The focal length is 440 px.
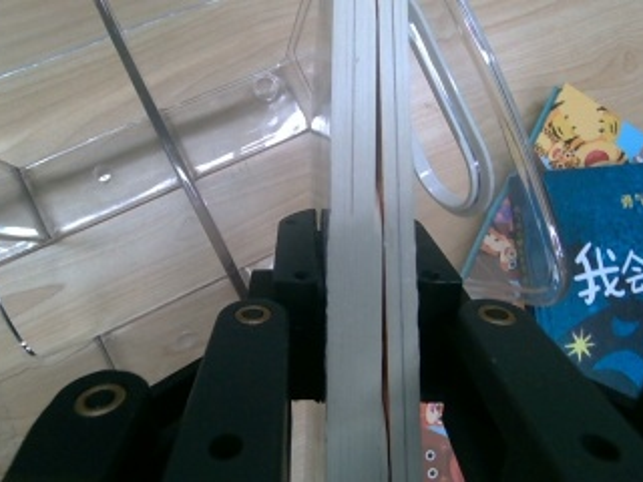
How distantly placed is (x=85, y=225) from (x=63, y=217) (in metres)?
0.012

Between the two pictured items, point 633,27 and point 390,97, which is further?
point 633,27

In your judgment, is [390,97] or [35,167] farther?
[35,167]

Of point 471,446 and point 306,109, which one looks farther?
point 306,109

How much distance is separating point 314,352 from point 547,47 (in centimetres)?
29.3

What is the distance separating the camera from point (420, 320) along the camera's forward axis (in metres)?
0.082

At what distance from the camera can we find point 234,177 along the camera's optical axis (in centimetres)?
24.5

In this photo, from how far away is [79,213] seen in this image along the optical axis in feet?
0.748

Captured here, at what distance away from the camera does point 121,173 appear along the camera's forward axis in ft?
0.765

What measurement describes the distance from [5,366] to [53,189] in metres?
0.095

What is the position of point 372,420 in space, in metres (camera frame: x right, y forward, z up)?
(0.008, 0.073, -0.030)

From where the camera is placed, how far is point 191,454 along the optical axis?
0.048m

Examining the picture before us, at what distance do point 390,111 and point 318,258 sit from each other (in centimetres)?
3.2

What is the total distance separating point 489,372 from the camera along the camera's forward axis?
64 mm

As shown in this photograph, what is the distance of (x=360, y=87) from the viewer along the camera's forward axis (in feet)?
0.264

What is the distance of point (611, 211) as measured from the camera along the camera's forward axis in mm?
258

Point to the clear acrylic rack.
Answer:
(129, 191)

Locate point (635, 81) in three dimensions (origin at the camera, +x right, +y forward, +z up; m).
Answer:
(0.211, 0.300, 0.107)

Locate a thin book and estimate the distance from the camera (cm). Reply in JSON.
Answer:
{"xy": [366, 201], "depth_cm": 7.8}
